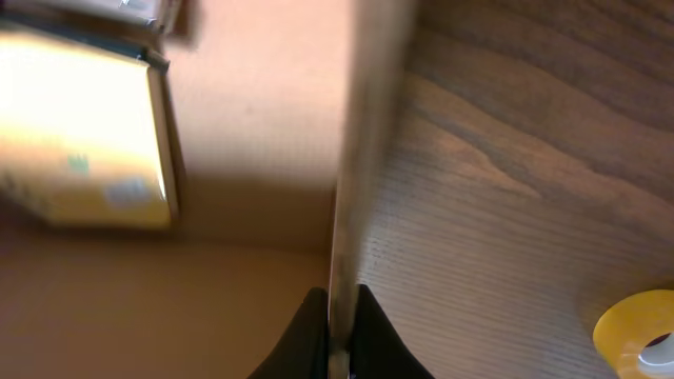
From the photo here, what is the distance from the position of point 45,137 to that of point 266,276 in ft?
0.397

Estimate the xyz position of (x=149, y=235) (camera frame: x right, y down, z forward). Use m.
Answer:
(-0.098, 0.025, 0.180)

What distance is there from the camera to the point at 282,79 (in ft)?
0.477

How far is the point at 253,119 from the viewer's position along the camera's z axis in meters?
0.152

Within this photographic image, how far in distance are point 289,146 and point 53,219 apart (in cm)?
13.0

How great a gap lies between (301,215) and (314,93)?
61mm

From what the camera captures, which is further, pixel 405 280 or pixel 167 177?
pixel 405 280

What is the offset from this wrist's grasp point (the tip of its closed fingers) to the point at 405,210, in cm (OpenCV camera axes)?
(3.6, -2.4, 7.5)

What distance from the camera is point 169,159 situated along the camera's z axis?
161mm

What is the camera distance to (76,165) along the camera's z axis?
0.522 feet

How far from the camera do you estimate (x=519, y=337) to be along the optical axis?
20.1 centimetres

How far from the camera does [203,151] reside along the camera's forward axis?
0.522ft

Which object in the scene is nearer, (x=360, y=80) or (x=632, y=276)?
(x=360, y=80)

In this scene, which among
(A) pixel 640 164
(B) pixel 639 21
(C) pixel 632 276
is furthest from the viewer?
(C) pixel 632 276

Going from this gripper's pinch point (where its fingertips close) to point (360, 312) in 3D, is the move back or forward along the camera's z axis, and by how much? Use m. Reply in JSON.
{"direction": "back", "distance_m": 0.019}

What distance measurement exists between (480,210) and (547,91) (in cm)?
6.0

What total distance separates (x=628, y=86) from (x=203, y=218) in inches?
7.93

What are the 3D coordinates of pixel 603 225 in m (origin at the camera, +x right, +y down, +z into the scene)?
(0.135, 0.019, 0.169)

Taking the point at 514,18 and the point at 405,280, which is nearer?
the point at 514,18

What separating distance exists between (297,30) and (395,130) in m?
0.059

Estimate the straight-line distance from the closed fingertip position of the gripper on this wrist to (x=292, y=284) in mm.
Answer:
88

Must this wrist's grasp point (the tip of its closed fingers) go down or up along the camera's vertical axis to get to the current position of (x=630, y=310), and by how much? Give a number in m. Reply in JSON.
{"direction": "down", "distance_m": 0.030}

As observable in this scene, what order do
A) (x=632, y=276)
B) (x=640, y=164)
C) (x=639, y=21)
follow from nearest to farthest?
(x=639, y=21), (x=640, y=164), (x=632, y=276)

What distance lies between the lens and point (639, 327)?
174 mm

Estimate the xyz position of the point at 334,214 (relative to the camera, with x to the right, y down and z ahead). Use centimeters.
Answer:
(0.0, 1.3, 17.2)

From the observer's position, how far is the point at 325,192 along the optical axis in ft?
0.548

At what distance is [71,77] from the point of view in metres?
0.141
